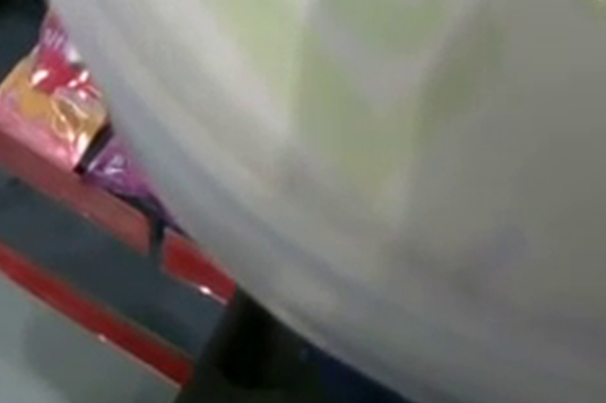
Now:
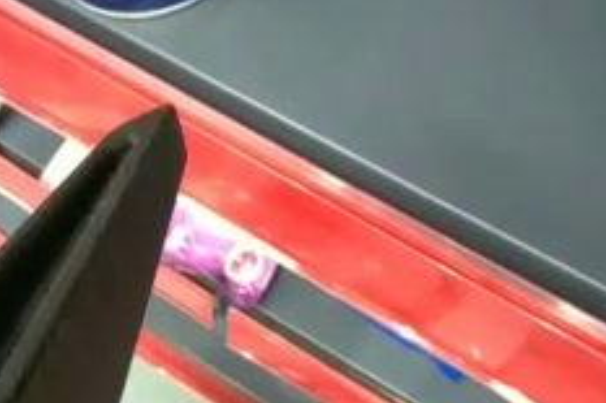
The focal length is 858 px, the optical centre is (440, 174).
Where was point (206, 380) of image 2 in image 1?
[132, 336]
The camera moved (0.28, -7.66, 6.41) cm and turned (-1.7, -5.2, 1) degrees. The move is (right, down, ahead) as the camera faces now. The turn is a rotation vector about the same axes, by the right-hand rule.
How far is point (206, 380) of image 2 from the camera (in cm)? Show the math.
In image 1: (132, 336)
Lens distortion: small
Without the rotation = (132, 336) rotated by (1.7, 5.2, -1) degrees = (221, 310)
Disparity in y = 310 - 380 = -70 px
Pixels from centre = 310 - 174 = 136 px
Depth = (focal length × move down - pixels from centre × move ahead) / disparity = (858 × (-7.66) - 136 × 6.41) / (-70) = (-6572.28 - 871.76) / (-70) = -7444.04 / (-70) = 106.3 cm
